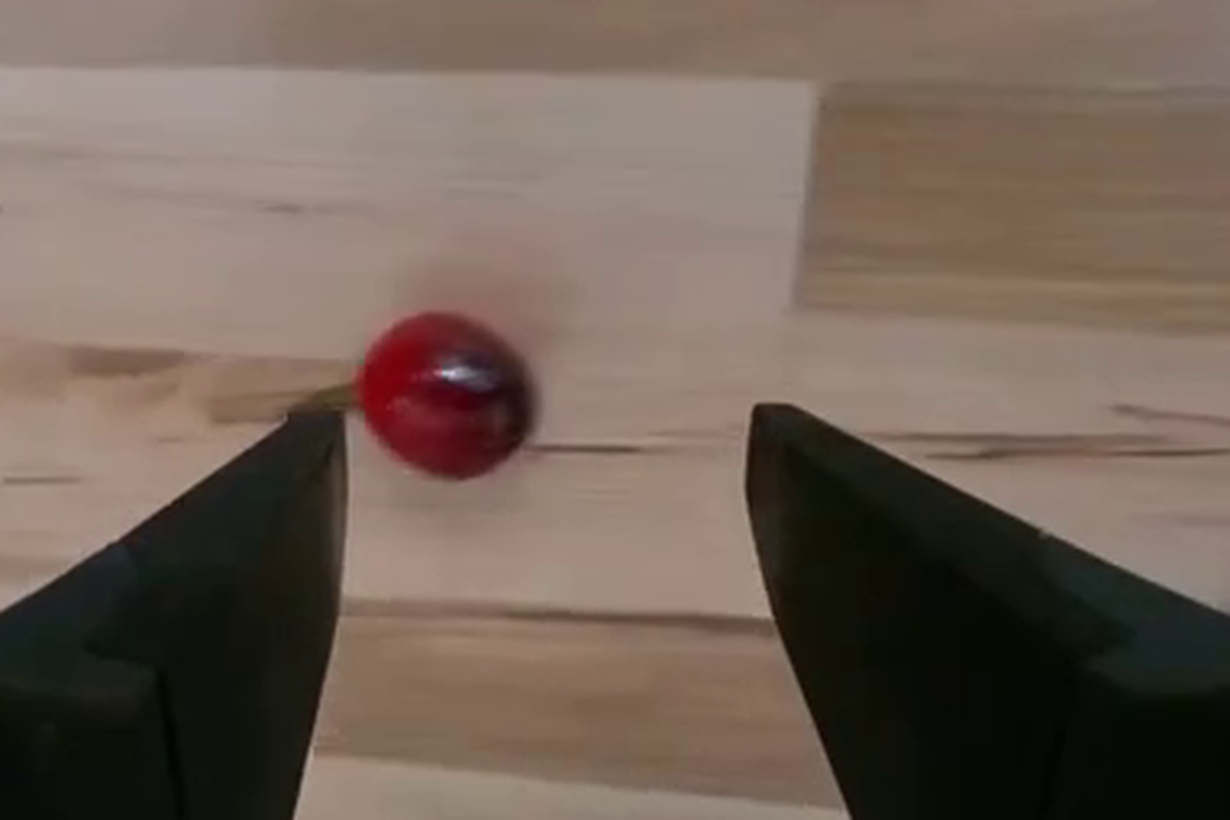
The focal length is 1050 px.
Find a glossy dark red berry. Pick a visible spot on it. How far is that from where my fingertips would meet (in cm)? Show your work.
Where the fingertips would meet: pixel (563, 449), depth: about 10.9 cm
Glossy dark red berry: pixel (443, 392), depth: about 13.6 cm
Ahead = object depth - fingertip depth = 13.6 - 10.9 = 2.7 cm
Right of the fingertips: about -1.3 cm
Down from the fingertips: about -0.3 cm
Straight-line distance = sqrt(ahead^2 + right^2 + down^2) = sqrt(2.7^2 + (-1.3)^2 + (-0.3)^2) = 3.0 cm
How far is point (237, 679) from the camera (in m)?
0.07
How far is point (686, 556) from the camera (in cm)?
16.5
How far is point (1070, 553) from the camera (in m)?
0.07
